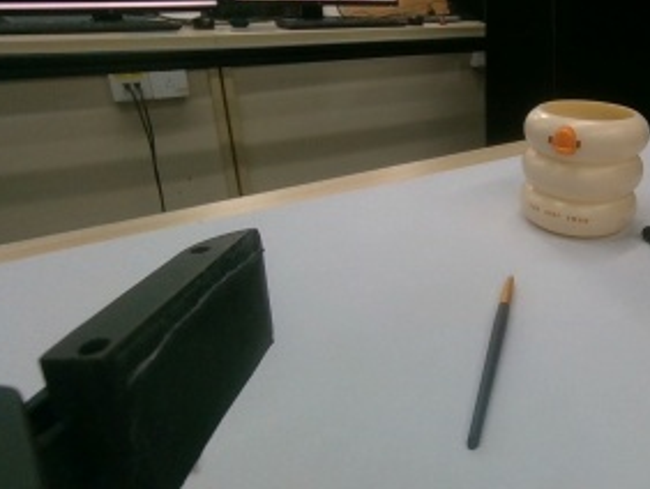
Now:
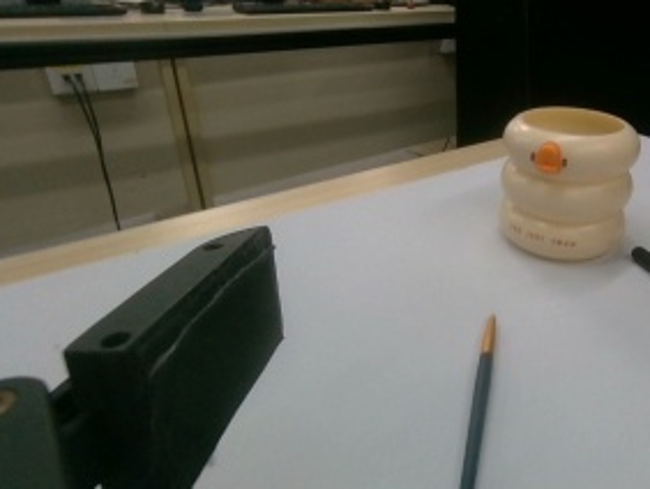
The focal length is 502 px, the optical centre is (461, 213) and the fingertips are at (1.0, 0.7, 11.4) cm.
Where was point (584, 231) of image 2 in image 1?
[597, 210]
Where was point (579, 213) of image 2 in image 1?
[593, 192]
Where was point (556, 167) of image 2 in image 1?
[571, 148]
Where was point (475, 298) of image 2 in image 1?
[494, 272]
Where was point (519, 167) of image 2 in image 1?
[538, 151]
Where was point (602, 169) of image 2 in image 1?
[614, 151]
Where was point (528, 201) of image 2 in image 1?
[546, 182]
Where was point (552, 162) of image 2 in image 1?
[567, 144]
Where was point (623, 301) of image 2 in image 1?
[633, 273]
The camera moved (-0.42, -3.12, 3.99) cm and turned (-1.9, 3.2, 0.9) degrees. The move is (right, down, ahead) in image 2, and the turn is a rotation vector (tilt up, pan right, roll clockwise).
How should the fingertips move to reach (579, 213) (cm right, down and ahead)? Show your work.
Same point in image 1: (593, 192)
Lens distortion: small
With the camera's turn undone = (593, 192) rotated by (1.9, -3.2, -0.9) degrees = (563, 174)
Parallax in y = 174 - 213 = -39 px
Pixels from centre = 174 - 213 = -39 px
Depth = (focal length · move down - pixels from centre · move ahead) / parallax = (502 · (-3.12) - (-39) · 3.99) / (-39) = (-1566.24 - (-155.61)) / (-39) = -1410.63 / (-39) = 36.2 cm
Right of the camera = (x - centre x) · depth / focal length = (579 - 461) · 36.2 / 502 = 8.5 cm
Down from the camera = (y - centre y) · depth / focal length = (213 - 213) · 36.2 / 502 = 0.0 cm
From the fingertips = (right, down, depth) - fingertips = (8.5, 0.0, 36.2) - (1.0, 0.7, 11.4) = (7.5, -0.7, 24.8) cm
Between the fingers? no
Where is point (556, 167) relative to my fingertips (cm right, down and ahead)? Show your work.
Same point in image 1: (571, 148)
Lens distortion: small
With the camera's turn undone = (571, 148) rotated by (1.9, -3.2, -0.9) degrees = (541, 130)
Parallax in y = 130 - 167 = -37 px
Pixels from centre = 130 - 213 = -83 px
Depth = (focal length · move down - pixels from centre · move ahead) / parallax = (502 · (-3.12) - (-83) · 3.99) / (-37) = (-1566.24 - (-331.17)) / (-37) = -1235.07 / (-37) = 33.4 cm
Right of the camera = (x - centre x) · depth / focal length = (556 - 461) · 33.4 / 502 = 6.3 cm
Down from the camera = (y - centre y) · depth / focal length = (167 - 213) · 33.4 / 502 = -3.1 cm
From the fingertips = (right, down, depth) - fingertips = (6.3, -3.1, 33.4) - (1.0, 0.7, 11.4) = (5.3, -3.8, 22.0) cm
Between the fingers? no
